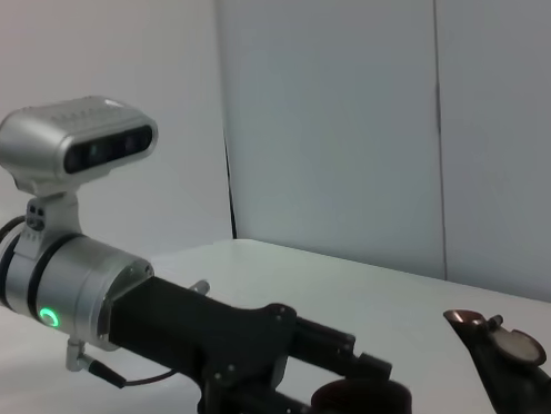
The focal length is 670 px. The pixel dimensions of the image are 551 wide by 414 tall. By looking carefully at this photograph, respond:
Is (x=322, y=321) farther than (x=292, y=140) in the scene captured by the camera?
No

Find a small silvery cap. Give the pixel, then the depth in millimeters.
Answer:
(518, 345), 309 millimeters

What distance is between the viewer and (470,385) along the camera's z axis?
46.0cm

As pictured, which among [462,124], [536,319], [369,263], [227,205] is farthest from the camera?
[227,205]

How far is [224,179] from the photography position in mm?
1003

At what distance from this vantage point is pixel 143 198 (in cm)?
92.4

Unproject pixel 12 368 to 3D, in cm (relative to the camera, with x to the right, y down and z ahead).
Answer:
(-21.6, 13.3, 54.7)

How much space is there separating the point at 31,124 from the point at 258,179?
63.2cm

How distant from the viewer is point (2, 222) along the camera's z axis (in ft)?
1.269

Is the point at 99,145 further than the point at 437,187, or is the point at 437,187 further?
the point at 437,187

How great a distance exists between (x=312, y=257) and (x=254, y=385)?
54.4 centimetres

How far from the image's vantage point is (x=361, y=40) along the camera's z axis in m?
0.754

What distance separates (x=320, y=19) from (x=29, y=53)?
35.0 centimetres

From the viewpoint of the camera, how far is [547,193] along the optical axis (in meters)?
0.605

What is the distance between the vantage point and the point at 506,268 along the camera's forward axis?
2.151 feet

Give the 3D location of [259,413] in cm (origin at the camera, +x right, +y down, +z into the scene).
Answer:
(-0.8, 9.6, 31.2)

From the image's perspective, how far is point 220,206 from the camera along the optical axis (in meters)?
1.003

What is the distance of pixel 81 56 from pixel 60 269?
55.4 centimetres
